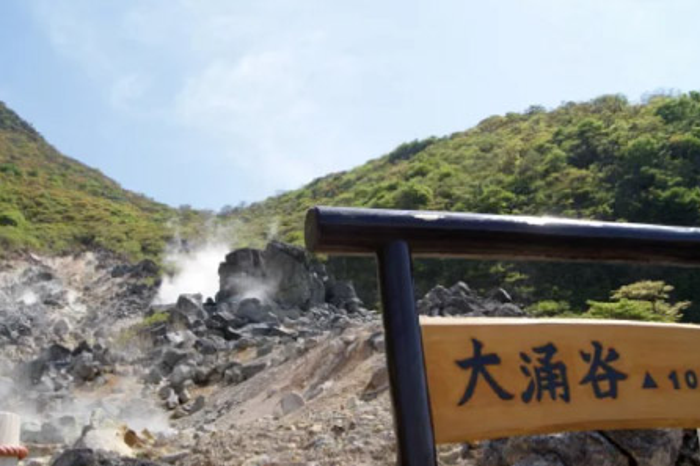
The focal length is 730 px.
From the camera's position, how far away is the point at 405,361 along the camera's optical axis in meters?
1.72

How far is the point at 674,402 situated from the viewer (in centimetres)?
196

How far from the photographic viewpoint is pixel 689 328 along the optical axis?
6.84 feet

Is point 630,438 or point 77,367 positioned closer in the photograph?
point 630,438

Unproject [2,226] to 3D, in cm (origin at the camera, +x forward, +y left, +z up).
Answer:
(4556, 2209, 41)

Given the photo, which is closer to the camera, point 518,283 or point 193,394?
point 193,394

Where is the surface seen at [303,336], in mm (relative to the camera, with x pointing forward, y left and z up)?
(18000, 1153, -2574)

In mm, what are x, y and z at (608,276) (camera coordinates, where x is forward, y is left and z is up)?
(21510, -7496, -1289)

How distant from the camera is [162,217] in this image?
2435 inches

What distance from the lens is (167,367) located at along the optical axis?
16829mm

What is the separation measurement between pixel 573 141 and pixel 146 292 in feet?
66.7

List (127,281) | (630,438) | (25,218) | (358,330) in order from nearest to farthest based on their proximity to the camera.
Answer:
1. (630,438)
2. (358,330)
3. (127,281)
4. (25,218)

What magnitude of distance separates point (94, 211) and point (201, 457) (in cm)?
4983

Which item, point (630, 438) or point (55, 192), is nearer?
point (630, 438)

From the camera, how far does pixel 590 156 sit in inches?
1243

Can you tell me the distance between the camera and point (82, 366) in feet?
57.5

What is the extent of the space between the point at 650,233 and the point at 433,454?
98 centimetres

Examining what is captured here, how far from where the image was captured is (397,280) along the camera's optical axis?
1830 mm

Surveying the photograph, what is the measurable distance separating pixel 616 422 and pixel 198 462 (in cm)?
707

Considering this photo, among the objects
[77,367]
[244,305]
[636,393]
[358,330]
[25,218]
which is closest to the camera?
[636,393]

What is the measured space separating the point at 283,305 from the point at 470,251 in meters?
20.6

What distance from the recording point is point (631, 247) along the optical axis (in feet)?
7.08

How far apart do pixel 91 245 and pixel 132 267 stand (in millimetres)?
9411
